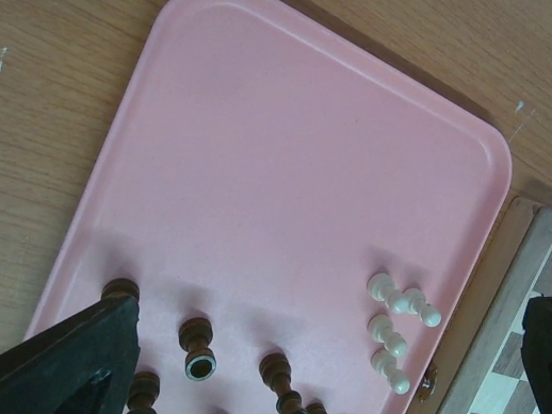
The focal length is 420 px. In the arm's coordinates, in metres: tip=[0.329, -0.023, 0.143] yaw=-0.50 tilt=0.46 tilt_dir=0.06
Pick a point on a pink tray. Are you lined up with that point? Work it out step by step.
Pink tray: pixel (275, 167)
Going straight down, the gripper lands at: (233, 196)
Gap right in the picture: about 0.023 m
Gap up in the picture: about 0.012 m
Picture right, in the arm's axes = (cos(yaw), sin(yaw)) = (cos(-0.50), sin(-0.50)) = (0.878, -0.479)
Picture up, in the arm's axes = (-sin(yaw), cos(yaw)) = (0.479, 0.878)
Move = gap right * picture right + gap up * picture up = 0.023 * (0.878, -0.479) + 0.012 * (0.479, 0.878) = (0.026, 0.000) m
New position = tip + move = (0.329, -0.023) + (0.026, 0.000) = (0.355, -0.023) m
Distance to move = sqrt(0.026^2 + 0.000^2) = 0.026 m
Lined up (within 0.02 m)? 0.026 >= 0.02, so no
